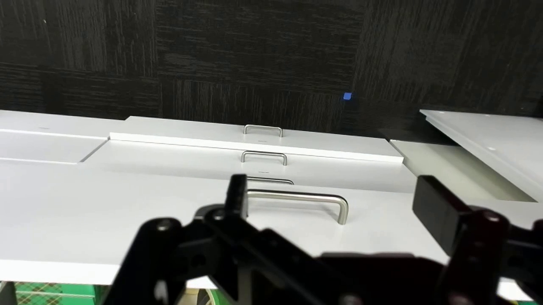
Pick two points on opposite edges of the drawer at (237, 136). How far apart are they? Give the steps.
Real size: about 78.3 cm
Edges: (118, 127), (395, 149)
Size in the image = sqrt((395 - 118)^2 + (149 - 127)^2) = 278 px
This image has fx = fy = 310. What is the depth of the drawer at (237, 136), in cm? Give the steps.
Depth = focal length * real size / size in the image = 310 * 78.3 / 278 = 87.3 cm
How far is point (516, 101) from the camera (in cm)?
109.3
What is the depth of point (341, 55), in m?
1.010
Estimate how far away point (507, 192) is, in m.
0.762
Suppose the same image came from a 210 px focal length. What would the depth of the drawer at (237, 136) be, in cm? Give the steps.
Depth = focal length * real size / size in the image = 210 * 78.3 / 278 = 59.1 cm
